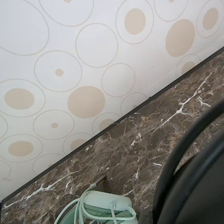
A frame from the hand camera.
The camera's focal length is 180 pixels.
- For this image, determine the depth of point (79, 209). (Unit: centimetres) Roughly is fine. Number only.
= 39
- For this image, determine the depth of point (0, 7). (Unit: centimetres) Roughly is fine. Number only.
= 39
- For this image, determine the depth of point (170, 15). (Unit: centimetres) Roughly is fine. Number only.
= 46
- For this image, determine the depth of point (170, 100). (Unit: centimetres) Roughly is fine. Number only.
= 52
- For this image, determine the depth of point (98, 143). (Unit: centimetres) Roughly is fine. Number only.
= 58
- For this image, determine the depth of point (217, 46). (Unit: centimetres) Roughly is fine. Number only.
= 55
- How far away does point (155, 181) sit from the point where this was shot in centimetres? Roughly is fine. Number only.
= 41
- What is the direct line distance between point (79, 209) and point (170, 100) in centimetres? Roughly is fine. Number only.
= 36
